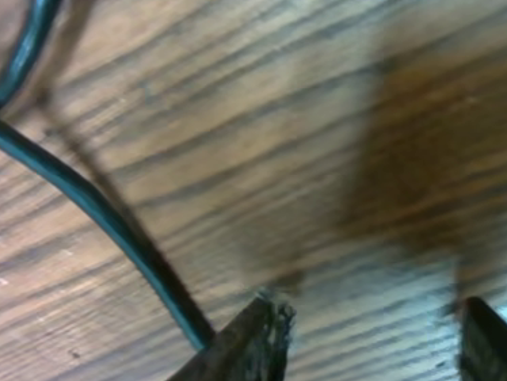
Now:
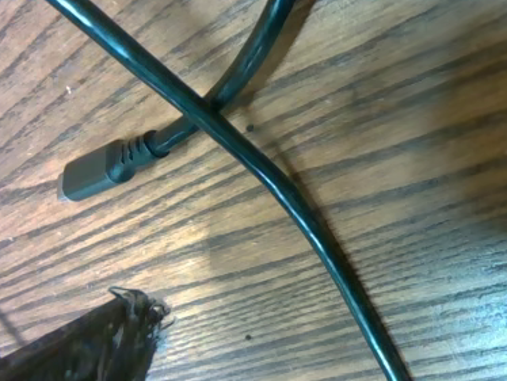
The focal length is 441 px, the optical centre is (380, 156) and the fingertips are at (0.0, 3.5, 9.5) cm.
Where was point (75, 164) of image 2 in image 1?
out of view
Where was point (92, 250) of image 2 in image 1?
out of view
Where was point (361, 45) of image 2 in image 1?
[146, 44]
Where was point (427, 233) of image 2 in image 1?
[234, 224]
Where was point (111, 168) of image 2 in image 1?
out of view
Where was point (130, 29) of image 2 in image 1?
out of view
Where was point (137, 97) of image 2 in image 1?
out of view
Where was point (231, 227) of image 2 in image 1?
[43, 238]
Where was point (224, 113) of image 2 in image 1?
[2, 116]
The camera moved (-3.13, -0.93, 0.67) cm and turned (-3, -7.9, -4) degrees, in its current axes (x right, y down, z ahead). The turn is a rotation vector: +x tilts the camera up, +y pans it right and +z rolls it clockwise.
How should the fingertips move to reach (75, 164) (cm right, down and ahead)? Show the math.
In image 1: out of view, so can't triangulate
Estimated depth ≈ 11.5 cm
Right of the camera = (x - centre x) · depth / focal length = (75 - 380) · 11.5 / 441 = -8.0 cm
Down from the camera = (y - centre y) · depth / focal length = (164 - 156) · 11.5 / 441 = 0.2 cm
Offset = (right, down, depth) - fingertips = (-8.0, 0.2, 11.5) - (0.0, 3.5, 9.5) = (-8.0, -3.3, 2.0) cm
Between the fingers? no
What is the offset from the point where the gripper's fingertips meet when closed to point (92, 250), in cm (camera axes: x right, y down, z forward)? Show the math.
In image 1: out of view, so can't triangulate
Estimated depth ≈ 13.2 cm
Right of the camera = (x - centre x) · depth / focal length = (92 - 380) · 13.2 / 441 = -8.6 cm
Down from the camera = (y - centre y) · depth / focal length = (250 - 156) · 13.2 / 441 = 2.8 cm
Offset = (right, down, depth) - fingertips = (-8.6, 2.8, 13.2) - (0.0, 3.5, 9.5) = (-8.6, -0.7, 3.7) cm
Between the fingers? no
